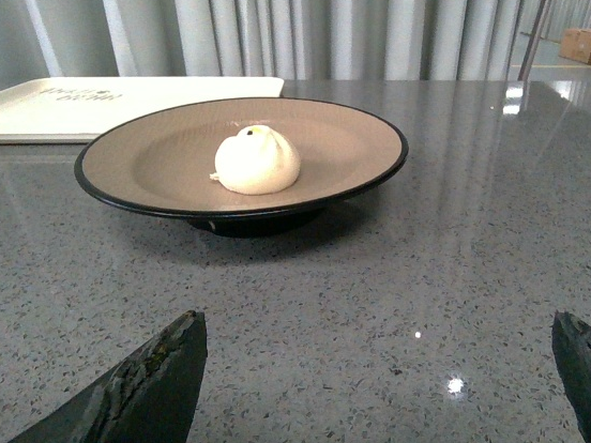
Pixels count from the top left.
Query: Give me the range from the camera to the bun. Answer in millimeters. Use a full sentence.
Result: Measured from the camera, the bun is 269mm away.
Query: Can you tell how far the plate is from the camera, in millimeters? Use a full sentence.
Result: The camera sees the plate at a depth of 300mm.
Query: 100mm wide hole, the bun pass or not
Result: yep
